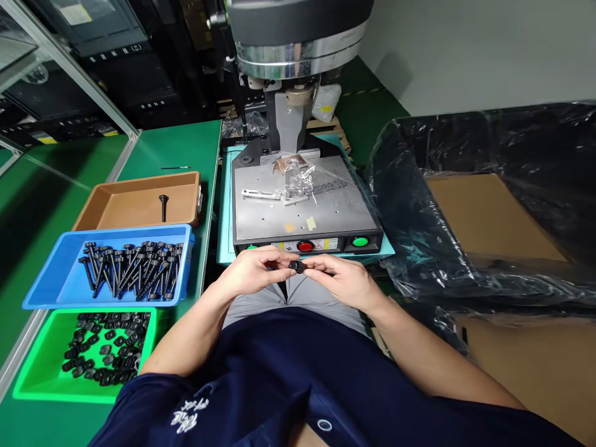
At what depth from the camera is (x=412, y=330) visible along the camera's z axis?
310mm

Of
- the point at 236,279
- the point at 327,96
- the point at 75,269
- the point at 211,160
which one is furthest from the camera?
the point at 327,96

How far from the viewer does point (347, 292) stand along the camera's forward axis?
30.8cm

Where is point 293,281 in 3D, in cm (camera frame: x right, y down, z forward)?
(-2.0, 24.3, 62.9)

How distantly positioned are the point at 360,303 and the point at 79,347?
600 mm

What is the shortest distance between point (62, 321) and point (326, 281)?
0.58m

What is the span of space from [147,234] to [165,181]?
23.7 centimetres

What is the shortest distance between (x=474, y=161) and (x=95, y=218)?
4.271 feet

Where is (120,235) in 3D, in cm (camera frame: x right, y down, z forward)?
(-52.4, 4.8, 47.1)

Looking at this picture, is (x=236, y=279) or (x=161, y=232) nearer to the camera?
(x=236, y=279)

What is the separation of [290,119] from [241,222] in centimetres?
34.0

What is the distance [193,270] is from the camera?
44.6 cm

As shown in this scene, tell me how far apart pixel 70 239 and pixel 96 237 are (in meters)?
0.06

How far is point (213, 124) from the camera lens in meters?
0.82

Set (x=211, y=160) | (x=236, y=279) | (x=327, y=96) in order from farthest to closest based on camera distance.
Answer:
(x=327, y=96)
(x=211, y=160)
(x=236, y=279)

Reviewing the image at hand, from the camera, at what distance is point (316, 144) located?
731 millimetres

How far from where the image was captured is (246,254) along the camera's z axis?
283 millimetres

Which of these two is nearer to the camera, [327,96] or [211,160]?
[211,160]

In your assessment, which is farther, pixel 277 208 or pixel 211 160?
pixel 211 160

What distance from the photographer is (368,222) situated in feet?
1.83

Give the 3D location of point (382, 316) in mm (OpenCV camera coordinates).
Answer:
(112, 172, 305)

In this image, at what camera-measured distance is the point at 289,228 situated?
531 mm

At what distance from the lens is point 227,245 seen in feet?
1.93
